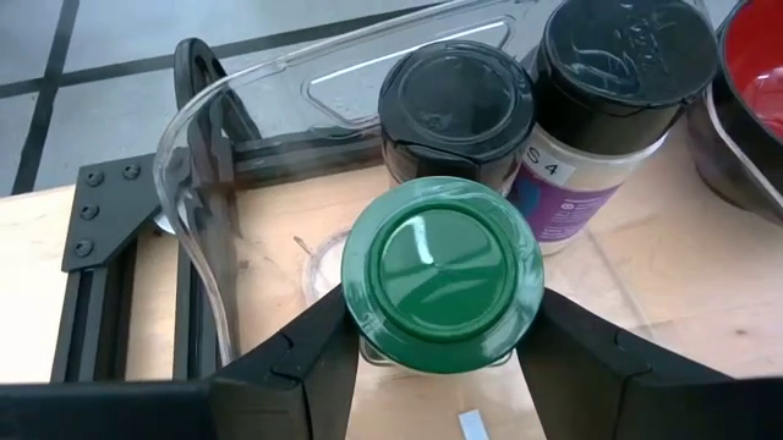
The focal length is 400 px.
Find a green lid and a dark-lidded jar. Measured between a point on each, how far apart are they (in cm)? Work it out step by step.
Green lid: pixel (444, 267), depth ≈ 8.1 cm
Dark-lidded jar: pixel (455, 102), depth ≈ 10.0 cm
Gap across the image ≈ 4.0 cm
Depth gap = 10.0 - 8.1 = 1.9 cm
Total distance = √(gap across the image² + depth gap²) = √(4.0² + 1.9²) = 4.4 cm
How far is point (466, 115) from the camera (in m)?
0.098
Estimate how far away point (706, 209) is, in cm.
18.1
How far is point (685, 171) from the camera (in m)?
0.187
